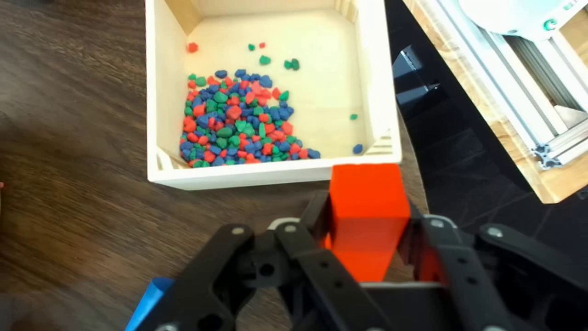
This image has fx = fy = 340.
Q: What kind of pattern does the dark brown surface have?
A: It has a streaky wood-grain pattern.
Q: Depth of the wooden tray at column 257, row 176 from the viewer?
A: Depth: 187 millimetres.
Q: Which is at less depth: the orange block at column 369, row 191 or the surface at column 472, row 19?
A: The nearer one is the orange block at column 369, row 191.
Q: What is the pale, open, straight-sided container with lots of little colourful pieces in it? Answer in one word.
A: Box
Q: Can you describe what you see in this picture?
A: A black gripper holds a red-orange block near a pale open box containing a pile of small red, green and blue pieces, above a dark brown wood-grain surface.
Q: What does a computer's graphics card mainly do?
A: It processes the images that are shown on the screen.
